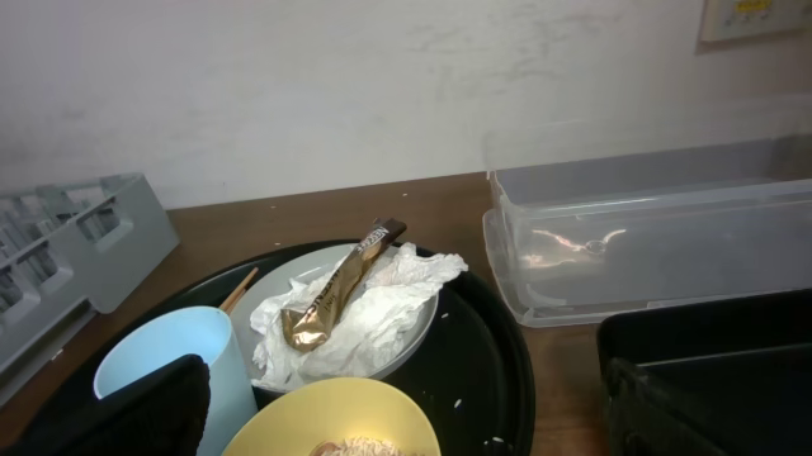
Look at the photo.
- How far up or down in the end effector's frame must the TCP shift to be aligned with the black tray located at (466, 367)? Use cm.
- Move 14.7 cm down.
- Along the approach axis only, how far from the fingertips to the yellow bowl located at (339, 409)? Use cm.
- Approximately 10.8 cm.
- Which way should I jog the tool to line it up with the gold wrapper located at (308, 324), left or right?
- I'm going with left.
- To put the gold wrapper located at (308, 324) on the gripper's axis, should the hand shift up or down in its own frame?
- It's down in the gripper's frame.
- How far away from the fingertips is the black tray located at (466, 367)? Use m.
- It's 0.220 m.
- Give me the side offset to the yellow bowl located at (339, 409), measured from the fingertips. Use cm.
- About 3.9 cm to the left, I think.
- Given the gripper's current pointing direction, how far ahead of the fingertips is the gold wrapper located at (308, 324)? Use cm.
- Around 18.0 cm to go.
